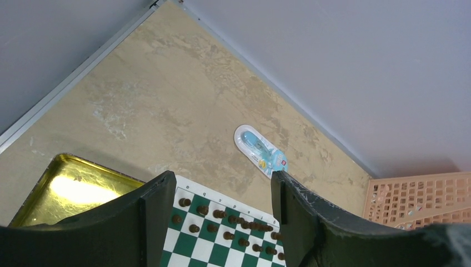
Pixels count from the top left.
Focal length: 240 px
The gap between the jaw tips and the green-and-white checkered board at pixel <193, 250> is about 0.361 metres.
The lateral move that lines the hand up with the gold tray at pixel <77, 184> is 0.251 metres left.
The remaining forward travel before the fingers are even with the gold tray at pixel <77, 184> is 0.116 metres.
